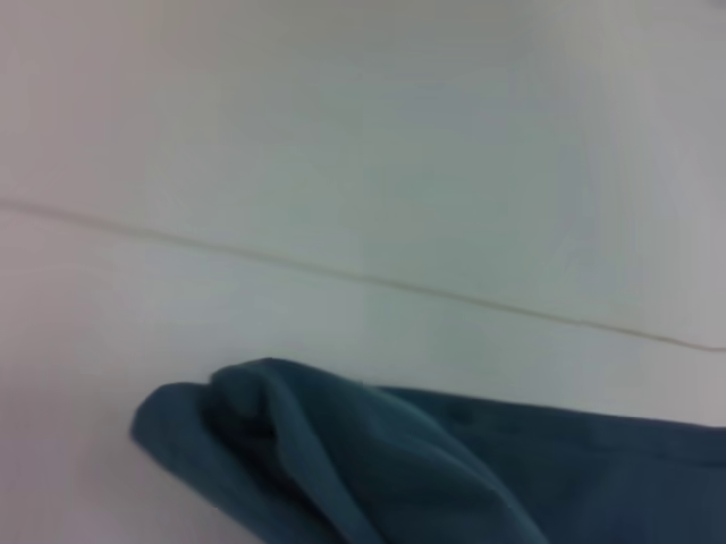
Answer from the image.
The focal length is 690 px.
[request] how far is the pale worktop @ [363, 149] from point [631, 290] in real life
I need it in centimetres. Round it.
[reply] It's about 20cm.
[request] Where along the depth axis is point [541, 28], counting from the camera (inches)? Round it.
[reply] Close to 26in.
